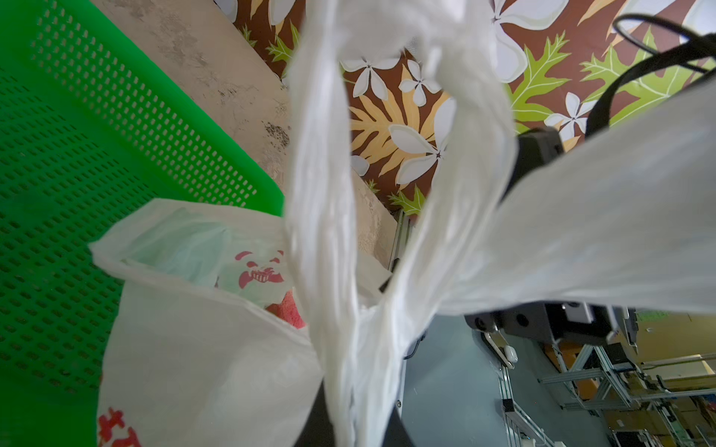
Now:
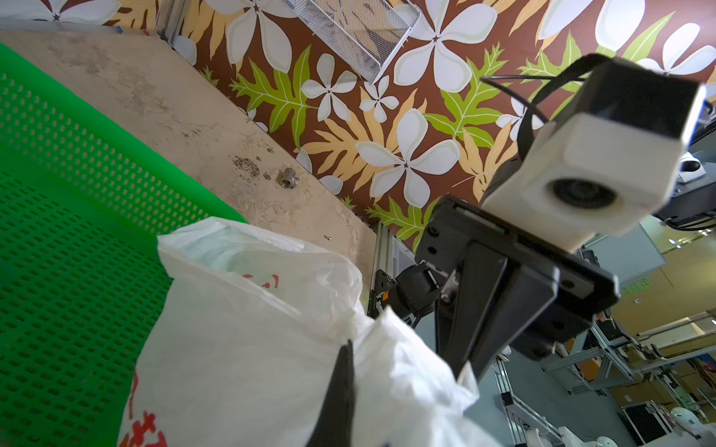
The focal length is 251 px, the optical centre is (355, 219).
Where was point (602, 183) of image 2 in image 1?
moved
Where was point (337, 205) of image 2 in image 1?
[362, 187]
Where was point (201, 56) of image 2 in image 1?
[241, 13]
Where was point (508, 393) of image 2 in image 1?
[510, 400]
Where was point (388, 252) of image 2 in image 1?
[407, 242]
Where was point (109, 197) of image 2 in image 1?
[147, 146]
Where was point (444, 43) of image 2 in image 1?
[502, 25]
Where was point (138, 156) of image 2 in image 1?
[179, 107]
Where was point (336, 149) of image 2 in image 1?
[367, 129]
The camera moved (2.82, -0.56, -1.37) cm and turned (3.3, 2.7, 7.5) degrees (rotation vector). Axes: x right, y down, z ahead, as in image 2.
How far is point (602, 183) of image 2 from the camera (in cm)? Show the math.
Same point in image 1: it moved, so can't triangulate
Estimated depth ≈ 8.1 cm
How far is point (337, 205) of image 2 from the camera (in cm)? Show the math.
Same point in image 1: (362, 187)
Lens distortion: small
With the camera's turn undone = (362, 187) rotated by (-3.3, -2.7, -7.5) degrees = (347, 202)
Shift in x = 347 − 337 = 10 px
Pixels from centre = 347 − 355 = -8 px
Depth = (focal length × move right − pixels from centre × move ahead) ÷ shift = (251 × 2.82 − (-8) × (-1.37)) ÷ 10 = (707.82 − 10.96) ÷ 10 = 696.86 ÷ 10 = 69.7 cm
